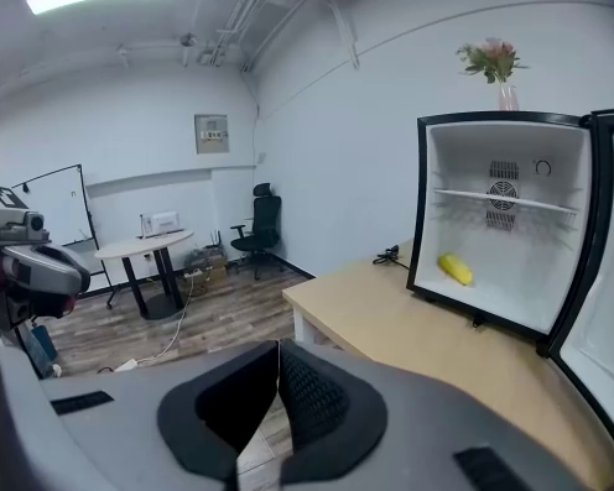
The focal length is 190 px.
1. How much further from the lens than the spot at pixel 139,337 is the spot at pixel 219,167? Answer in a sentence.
From the camera, the spot at pixel 219,167 is more distant than the spot at pixel 139,337 by 126 cm.
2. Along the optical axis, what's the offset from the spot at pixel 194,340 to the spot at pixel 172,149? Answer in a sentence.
Relative to the spot at pixel 194,340, the spot at pixel 172,149 is further back by 69 cm.
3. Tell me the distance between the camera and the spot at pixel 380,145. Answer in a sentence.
The z-distance from the camera to the spot at pixel 380,145 is 124 cm.
